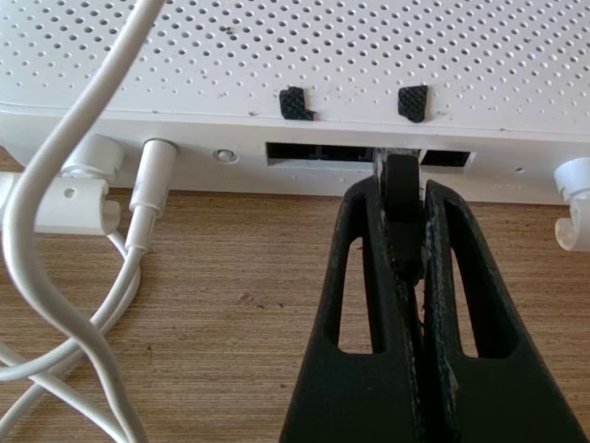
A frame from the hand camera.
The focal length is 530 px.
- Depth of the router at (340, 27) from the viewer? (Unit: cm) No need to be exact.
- about 14 centimeters
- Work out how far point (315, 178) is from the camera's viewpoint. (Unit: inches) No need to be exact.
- about 6 inches
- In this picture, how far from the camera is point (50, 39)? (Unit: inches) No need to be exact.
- about 6 inches
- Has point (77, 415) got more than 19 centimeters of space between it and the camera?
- no
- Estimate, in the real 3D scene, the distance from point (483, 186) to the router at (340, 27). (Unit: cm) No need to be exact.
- about 6 centimeters
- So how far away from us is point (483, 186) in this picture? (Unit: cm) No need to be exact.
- about 15 centimeters
